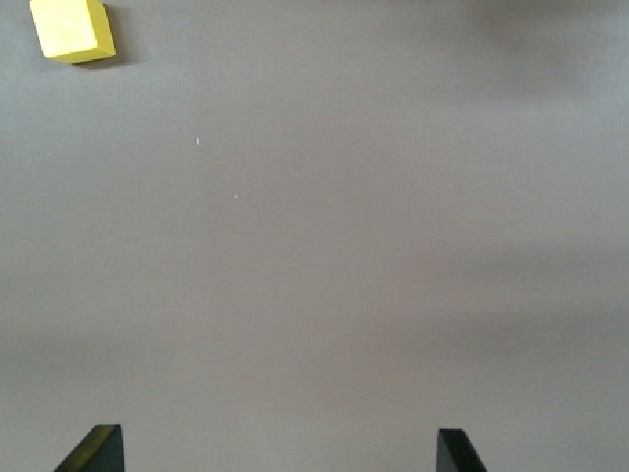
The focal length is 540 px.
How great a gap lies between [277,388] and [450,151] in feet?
1.04

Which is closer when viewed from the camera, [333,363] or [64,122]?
[64,122]

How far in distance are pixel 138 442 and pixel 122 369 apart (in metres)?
0.09

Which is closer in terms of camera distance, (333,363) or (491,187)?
(491,187)

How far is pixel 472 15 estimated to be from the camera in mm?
519

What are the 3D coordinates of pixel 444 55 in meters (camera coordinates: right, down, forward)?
(0.128, -0.177, 0.526)

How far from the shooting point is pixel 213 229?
1.834ft

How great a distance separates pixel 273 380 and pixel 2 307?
0.999 feet

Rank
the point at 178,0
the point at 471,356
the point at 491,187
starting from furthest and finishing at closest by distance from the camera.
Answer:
the point at 471,356 > the point at 491,187 > the point at 178,0

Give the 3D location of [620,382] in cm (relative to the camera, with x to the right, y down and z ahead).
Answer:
(34.9, 16.8, 59.7)

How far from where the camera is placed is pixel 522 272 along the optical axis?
570mm

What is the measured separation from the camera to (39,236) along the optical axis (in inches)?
22.04

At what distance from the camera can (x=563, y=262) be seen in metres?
0.57

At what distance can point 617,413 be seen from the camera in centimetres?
60.4

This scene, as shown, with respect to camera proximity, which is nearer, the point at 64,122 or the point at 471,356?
the point at 64,122

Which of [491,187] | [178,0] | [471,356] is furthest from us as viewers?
[471,356]

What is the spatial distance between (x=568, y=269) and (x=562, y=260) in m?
0.01

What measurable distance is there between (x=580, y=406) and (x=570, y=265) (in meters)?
0.17

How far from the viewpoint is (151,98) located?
533 mm

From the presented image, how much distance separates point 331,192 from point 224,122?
0.424ft

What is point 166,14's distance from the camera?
0.52 m

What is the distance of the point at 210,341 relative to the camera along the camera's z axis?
0.58m

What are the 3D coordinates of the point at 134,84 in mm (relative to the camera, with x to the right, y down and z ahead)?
(-178, -149, 531)
